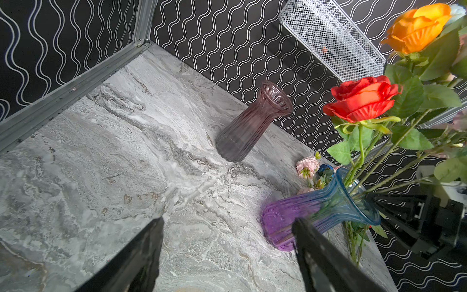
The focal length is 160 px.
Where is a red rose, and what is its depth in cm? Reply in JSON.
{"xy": [363, 96], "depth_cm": 21.2}
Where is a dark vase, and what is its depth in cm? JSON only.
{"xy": [239, 136], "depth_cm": 42.5}
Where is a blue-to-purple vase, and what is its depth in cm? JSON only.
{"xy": [326, 206], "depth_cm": 30.6}
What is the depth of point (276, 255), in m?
0.387
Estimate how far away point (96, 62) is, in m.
0.452
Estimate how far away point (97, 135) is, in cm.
32.2
